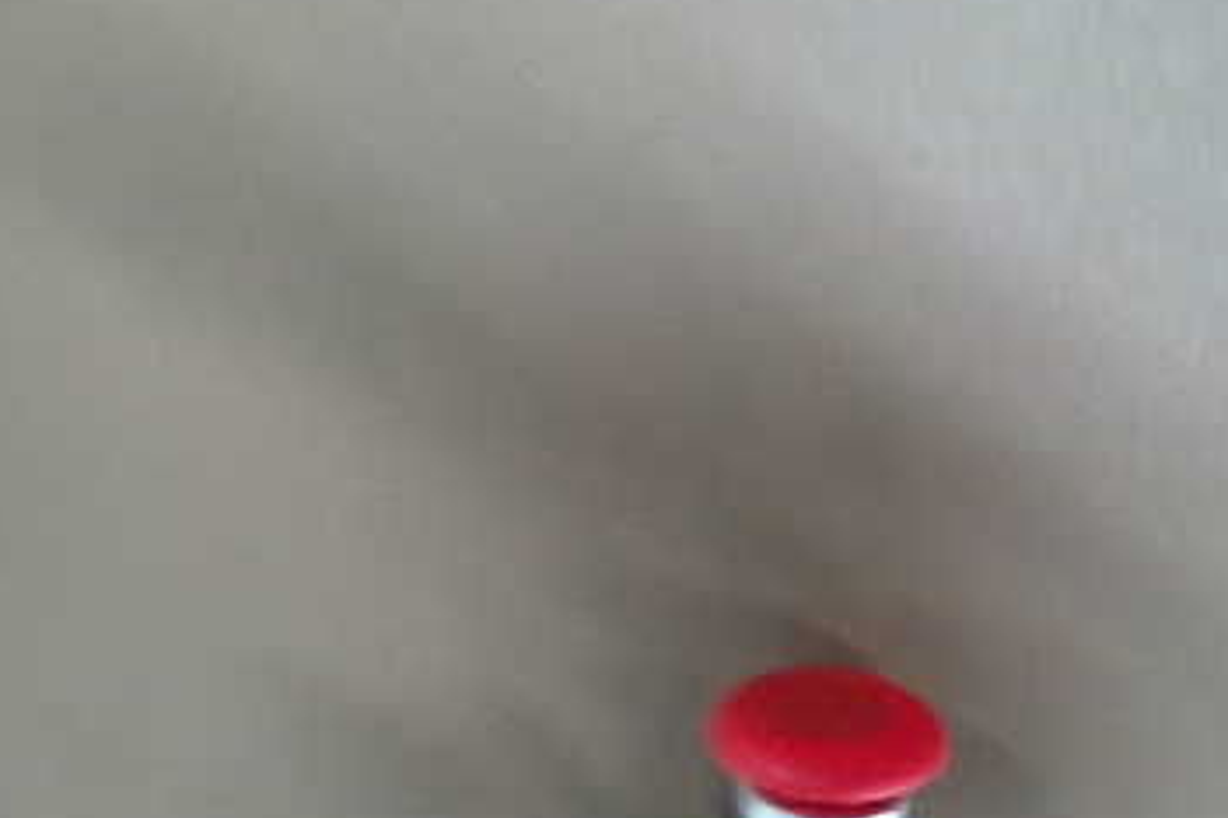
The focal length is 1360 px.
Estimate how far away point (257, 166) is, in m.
0.230
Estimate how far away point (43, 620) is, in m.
0.246
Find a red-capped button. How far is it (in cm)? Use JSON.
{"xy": [830, 742], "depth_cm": 21.8}
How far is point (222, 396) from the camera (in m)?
0.237
